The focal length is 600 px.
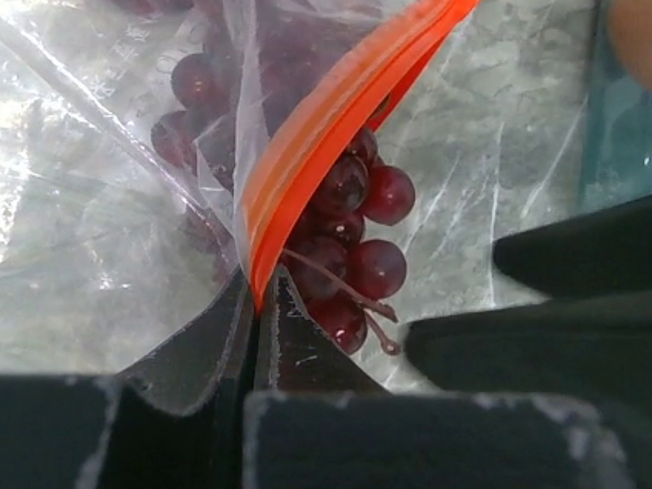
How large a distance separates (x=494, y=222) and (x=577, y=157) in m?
0.054

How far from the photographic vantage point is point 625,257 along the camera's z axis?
0.192 m

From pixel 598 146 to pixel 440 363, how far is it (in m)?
0.175

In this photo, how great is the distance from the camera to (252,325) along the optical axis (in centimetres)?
10.4

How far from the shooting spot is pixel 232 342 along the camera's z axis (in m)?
0.094

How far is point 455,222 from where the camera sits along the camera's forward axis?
28.6 cm

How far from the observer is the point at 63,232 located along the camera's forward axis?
22.3 centimetres

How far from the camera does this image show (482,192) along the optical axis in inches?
11.26

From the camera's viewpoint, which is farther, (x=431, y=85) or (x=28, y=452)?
(x=431, y=85)

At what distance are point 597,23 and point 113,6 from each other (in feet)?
0.708

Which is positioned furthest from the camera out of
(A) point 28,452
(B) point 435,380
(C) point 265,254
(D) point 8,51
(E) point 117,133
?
(E) point 117,133

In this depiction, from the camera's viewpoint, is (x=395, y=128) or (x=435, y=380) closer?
(x=435, y=380)

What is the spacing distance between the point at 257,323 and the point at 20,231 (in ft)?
0.498

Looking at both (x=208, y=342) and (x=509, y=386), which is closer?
(x=208, y=342)

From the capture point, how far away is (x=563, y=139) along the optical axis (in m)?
0.293

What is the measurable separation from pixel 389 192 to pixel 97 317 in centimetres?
12.7

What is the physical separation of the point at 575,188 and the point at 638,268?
4.84 inches

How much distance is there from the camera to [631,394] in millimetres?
130

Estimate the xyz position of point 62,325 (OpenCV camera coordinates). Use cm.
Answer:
(-10.4, 3.2, 23.4)

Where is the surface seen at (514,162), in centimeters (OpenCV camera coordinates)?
(8.8, -3.9, 28.7)

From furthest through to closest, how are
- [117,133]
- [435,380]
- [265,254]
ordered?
[117,133] > [435,380] > [265,254]

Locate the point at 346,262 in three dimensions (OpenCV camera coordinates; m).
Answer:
(0.006, 0.005, 0.195)

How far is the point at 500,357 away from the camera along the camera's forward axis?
0.476 feet
